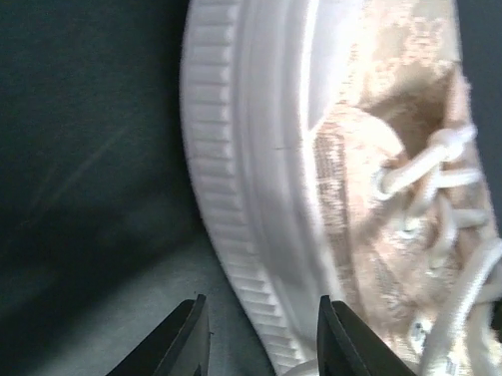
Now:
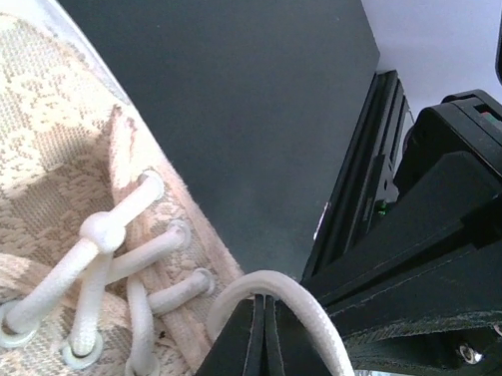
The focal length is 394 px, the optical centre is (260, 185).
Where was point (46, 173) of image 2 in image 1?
[390, 96]
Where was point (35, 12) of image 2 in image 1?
out of view
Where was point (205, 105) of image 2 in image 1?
hidden
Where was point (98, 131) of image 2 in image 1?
[441, 75]
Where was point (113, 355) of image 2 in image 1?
[422, 240]
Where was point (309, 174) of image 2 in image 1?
out of view
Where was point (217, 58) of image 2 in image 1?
[471, 57]
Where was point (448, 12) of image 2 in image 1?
out of view
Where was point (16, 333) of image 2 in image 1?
[382, 191]
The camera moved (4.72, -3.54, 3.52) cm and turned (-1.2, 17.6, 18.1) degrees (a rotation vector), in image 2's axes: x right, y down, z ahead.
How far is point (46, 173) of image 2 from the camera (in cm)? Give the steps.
In image 1: (390, 96)
Lens distortion: small
With the camera's turn undone = (390, 96) rotated by (1.2, -17.6, -18.1) degrees = (233, 75)
Disparity in x = 233 - 46 = 187 px
Pixels from centre = 233 - 260 = -27 px
Depth = (focal length * move right - pixels from centre * move ahead) / disparity = (394 * 4.72 - (-27) * 3.52) / 187 = (1859.68 - (-95.04)) / 187 = 1954.72 / 187 = 10.5 cm
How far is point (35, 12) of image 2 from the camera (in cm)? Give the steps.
In image 1: out of view, so can't triangulate
Depth by eye ~ 8.9 cm
